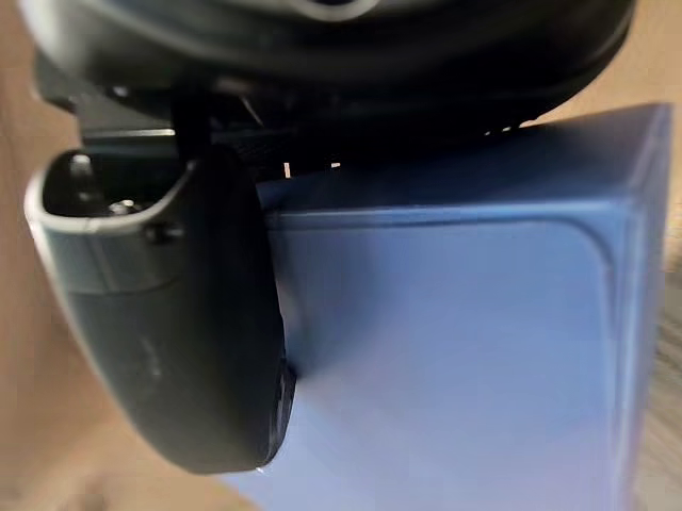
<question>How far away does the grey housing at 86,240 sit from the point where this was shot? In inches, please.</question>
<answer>1.8 inches</answer>
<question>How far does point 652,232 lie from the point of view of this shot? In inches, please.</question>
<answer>2.5 inches</answer>
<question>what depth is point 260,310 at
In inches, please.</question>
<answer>2.8 inches</answer>
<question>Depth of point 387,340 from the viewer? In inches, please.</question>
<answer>3.2 inches</answer>
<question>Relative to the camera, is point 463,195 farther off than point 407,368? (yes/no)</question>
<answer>no</answer>
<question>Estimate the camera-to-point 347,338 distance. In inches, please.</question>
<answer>3.3 inches</answer>
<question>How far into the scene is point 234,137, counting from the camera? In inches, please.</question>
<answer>2.8 inches</answer>
